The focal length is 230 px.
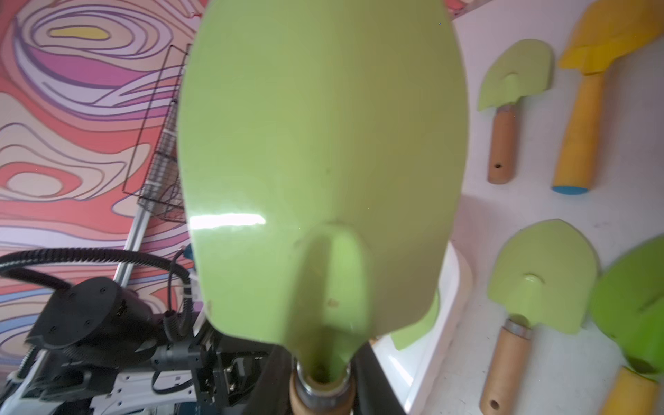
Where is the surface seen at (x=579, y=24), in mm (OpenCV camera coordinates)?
(277, -182, 248)

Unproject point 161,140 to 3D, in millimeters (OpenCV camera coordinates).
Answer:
(-398, -156, 583)

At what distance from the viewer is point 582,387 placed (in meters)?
0.192

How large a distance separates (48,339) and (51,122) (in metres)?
0.539

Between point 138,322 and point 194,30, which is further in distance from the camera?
point 194,30

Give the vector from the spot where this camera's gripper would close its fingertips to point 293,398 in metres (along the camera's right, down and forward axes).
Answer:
(-0.009, 0.003, -0.026)

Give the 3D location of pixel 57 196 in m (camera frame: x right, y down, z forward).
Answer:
(-0.590, -0.022, 0.521)

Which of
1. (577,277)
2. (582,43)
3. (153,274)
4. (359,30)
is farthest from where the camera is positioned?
(153,274)

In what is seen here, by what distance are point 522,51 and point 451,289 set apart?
29.9 cm

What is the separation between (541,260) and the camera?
22.5 centimetres

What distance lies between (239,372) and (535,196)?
35.9 centimetres

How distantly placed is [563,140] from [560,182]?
0.133 feet

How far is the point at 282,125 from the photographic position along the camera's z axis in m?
0.049

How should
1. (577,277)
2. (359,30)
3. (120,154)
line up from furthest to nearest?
1. (120,154)
2. (577,277)
3. (359,30)

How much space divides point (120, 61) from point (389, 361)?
0.787 metres

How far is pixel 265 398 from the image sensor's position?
0.200 ft

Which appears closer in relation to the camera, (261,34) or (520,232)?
(261,34)

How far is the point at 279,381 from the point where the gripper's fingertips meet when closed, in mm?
32

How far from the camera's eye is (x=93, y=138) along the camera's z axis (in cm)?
53.3

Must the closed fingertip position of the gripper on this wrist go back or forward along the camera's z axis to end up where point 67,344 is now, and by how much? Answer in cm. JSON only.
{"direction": "forward", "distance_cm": 9.6}

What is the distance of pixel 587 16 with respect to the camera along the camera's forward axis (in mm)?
245

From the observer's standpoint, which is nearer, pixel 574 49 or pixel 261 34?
pixel 261 34

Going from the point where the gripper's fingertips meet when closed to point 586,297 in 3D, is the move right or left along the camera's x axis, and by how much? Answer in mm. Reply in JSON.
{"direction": "right", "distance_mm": 225}

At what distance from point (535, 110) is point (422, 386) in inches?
12.49

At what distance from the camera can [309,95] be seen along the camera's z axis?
47mm

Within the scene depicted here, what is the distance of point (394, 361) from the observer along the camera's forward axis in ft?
1.060

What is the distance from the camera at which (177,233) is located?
647 mm
